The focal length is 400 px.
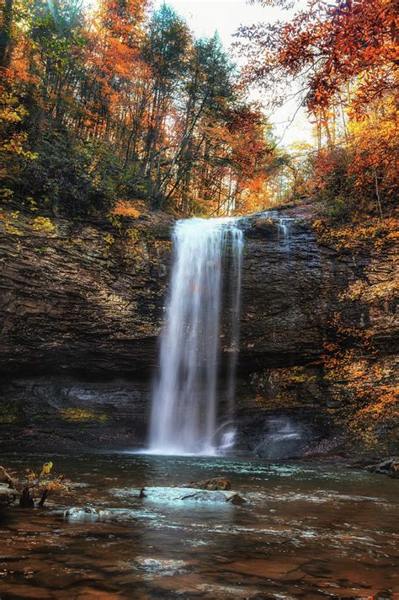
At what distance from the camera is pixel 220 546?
3.31 metres

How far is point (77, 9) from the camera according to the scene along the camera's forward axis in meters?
16.6

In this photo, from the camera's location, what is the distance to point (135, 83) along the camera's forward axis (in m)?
18.8

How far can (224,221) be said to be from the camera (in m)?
14.9

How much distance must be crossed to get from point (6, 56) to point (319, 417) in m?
15.1

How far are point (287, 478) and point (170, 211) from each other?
1249cm

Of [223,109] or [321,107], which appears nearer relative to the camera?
[321,107]

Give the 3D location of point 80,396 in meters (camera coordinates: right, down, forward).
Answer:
(-3.88, 3.14, 13.05)

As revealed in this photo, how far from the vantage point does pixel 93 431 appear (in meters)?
12.8

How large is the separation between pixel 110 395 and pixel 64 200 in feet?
21.2

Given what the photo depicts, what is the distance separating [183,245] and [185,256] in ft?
1.32

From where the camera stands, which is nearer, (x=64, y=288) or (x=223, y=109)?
(x=64, y=288)

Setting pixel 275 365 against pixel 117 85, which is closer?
pixel 275 365

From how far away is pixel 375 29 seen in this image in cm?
419

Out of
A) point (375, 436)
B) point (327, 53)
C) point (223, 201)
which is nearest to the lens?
point (327, 53)

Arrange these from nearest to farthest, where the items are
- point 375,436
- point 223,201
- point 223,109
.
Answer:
point 375,436
point 223,109
point 223,201

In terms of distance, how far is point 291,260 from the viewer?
1342 centimetres

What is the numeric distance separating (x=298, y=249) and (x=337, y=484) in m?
7.95

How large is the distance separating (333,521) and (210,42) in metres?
18.8

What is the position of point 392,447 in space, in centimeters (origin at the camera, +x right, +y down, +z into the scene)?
(536, 408, 1112)

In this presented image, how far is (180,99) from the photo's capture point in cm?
1953

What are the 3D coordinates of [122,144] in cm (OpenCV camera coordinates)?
(-373, -751, 1939)

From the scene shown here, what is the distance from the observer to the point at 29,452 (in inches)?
397
